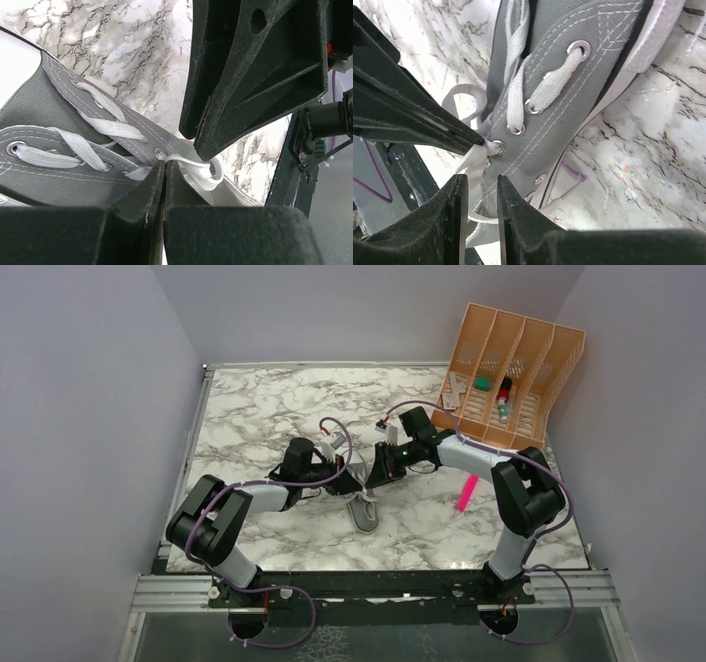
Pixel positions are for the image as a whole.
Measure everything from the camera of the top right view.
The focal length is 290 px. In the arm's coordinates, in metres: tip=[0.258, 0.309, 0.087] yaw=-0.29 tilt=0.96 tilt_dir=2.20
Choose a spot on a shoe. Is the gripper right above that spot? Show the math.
Shoe: at (580, 82)
Where the gripper would land: (512, 167)
Error right in the image ~ 0.033 m
Error up in the image ~ 0.051 m
Image right, in the arm's axes = (cos(yaw), sin(yaw)) = (cos(-0.29), sin(-0.29)) = (0.958, -0.286)
Image up, in the arm's axes = (-sin(yaw), cos(yaw)) = (0.286, 0.958)
Move = error right * image right + error up * image up = 0.033 * (0.958, -0.286) + 0.051 * (0.286, 0.958) = (0.046, 0.039) m
Goal = tip + move = (0.258, 0.309) + (0.046, 0.039) = (0.304, 0.348) m
Distance to move = sqrt(0.046**2 + 0.039**2) = 0.060 m
Lined up (within 0.02 m)? 0.060 >= 0.02, so no
